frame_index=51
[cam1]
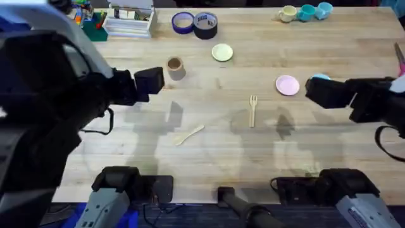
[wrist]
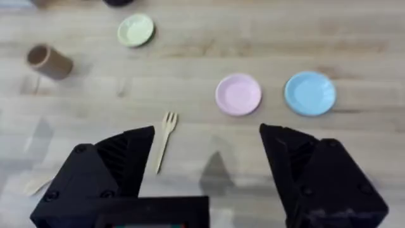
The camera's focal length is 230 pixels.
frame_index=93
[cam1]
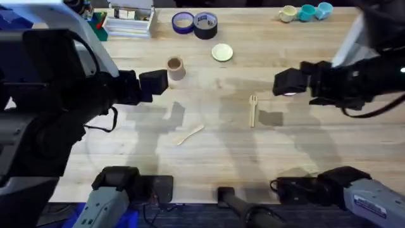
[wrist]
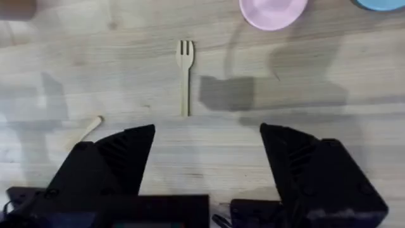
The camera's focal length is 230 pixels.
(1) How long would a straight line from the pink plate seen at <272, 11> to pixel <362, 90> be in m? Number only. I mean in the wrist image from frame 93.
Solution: 0.148
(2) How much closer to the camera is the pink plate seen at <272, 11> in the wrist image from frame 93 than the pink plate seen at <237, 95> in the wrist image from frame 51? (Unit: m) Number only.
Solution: 0.130
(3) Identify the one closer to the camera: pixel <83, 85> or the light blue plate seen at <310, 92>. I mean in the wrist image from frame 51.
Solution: light blue plate seen at <310, 92>
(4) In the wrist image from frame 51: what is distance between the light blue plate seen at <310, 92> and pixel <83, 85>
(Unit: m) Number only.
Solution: 0.438
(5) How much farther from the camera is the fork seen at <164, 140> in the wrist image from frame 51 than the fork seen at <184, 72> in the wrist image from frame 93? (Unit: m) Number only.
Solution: 0.077
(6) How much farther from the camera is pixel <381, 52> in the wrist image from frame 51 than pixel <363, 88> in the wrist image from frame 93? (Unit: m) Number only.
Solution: 0.110
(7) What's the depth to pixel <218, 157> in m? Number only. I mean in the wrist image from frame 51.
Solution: 0.388
